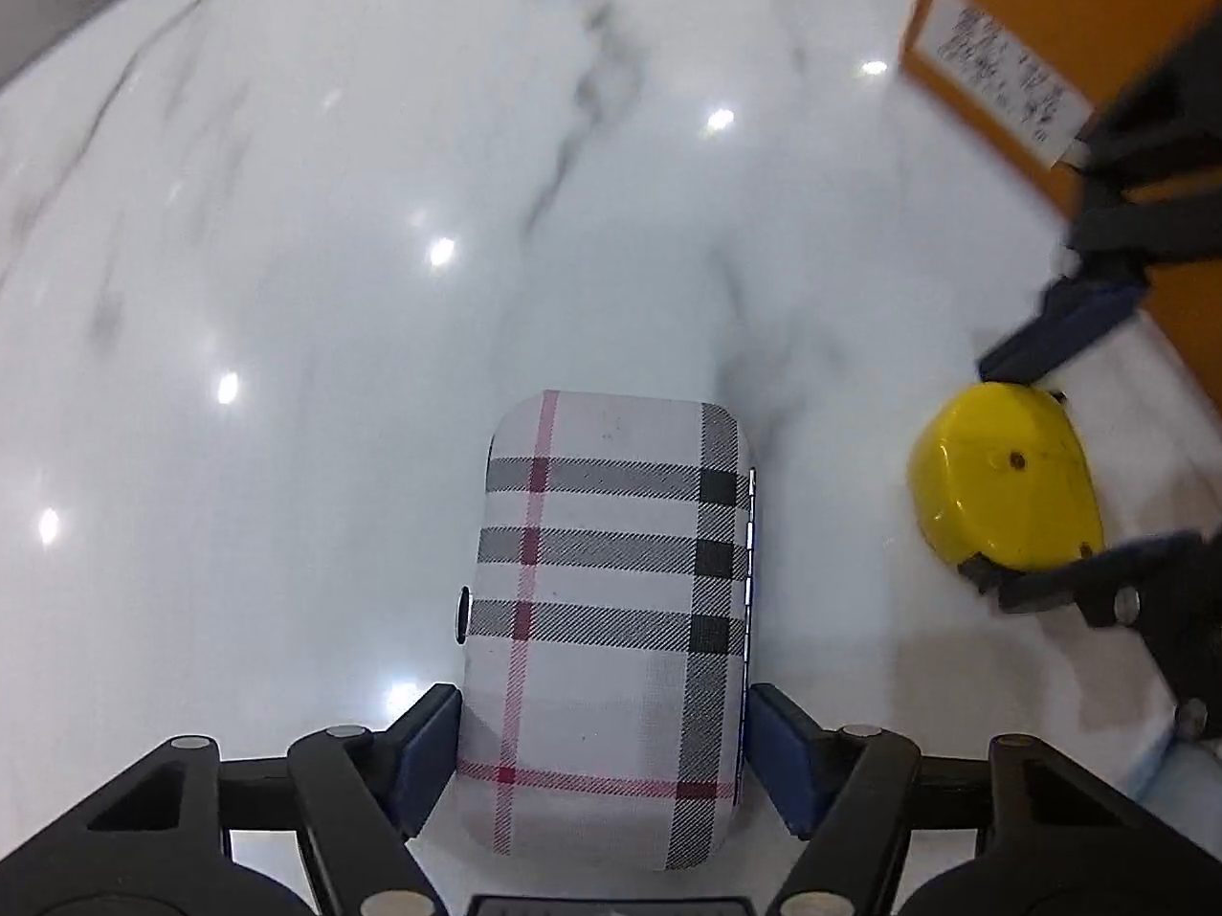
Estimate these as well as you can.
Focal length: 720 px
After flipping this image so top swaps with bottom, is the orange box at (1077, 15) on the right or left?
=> right
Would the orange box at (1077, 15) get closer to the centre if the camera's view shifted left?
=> no
